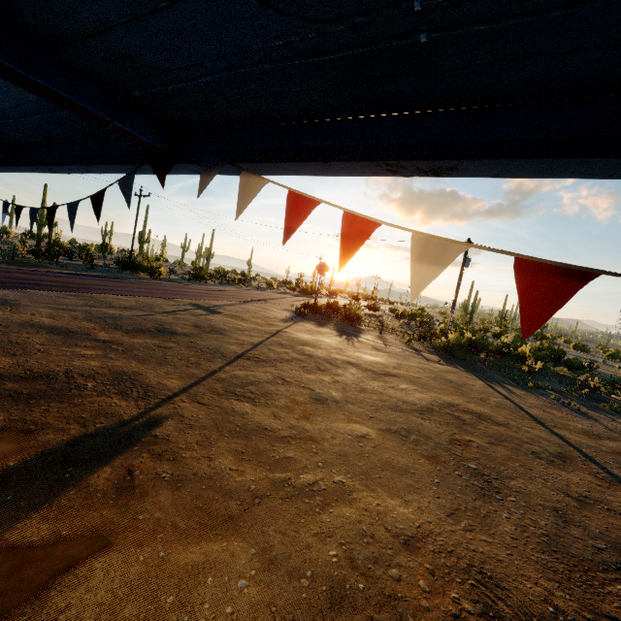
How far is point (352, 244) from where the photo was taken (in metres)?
1.91

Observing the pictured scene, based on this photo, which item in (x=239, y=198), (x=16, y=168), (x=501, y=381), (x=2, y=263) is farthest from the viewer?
(x=2, y=263)

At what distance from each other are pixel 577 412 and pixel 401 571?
1407cm

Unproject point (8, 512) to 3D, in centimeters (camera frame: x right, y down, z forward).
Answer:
(-346, 232, 356)

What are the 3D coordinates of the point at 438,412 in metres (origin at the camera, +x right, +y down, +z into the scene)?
(3.92, 3.15, 9.55)

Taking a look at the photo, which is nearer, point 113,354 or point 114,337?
point 113,354

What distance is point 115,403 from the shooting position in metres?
6.34

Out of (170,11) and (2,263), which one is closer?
(170,11)

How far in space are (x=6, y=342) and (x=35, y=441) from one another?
4909 millimetres

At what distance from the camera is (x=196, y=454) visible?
523 cm

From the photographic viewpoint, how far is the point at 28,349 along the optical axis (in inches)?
311

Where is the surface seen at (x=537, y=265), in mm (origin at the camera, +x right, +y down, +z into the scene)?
(1057, -211, 1449)

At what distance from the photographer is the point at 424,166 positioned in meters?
1.85

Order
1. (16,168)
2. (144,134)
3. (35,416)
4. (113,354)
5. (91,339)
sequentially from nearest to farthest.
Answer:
1. (144,134)
2. (16,168)
3. (35,416)
4. (113,354)
5. (91,339)

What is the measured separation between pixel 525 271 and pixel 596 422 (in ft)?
51.4

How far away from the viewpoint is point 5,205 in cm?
452

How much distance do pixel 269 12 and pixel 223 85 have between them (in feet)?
2.49

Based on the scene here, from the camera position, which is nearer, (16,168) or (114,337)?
(16,168)

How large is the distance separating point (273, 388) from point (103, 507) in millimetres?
5188

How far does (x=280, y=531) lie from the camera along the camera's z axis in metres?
4.04

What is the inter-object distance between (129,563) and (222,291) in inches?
1151

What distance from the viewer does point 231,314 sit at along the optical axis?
734 inches

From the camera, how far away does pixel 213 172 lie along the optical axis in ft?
8.28
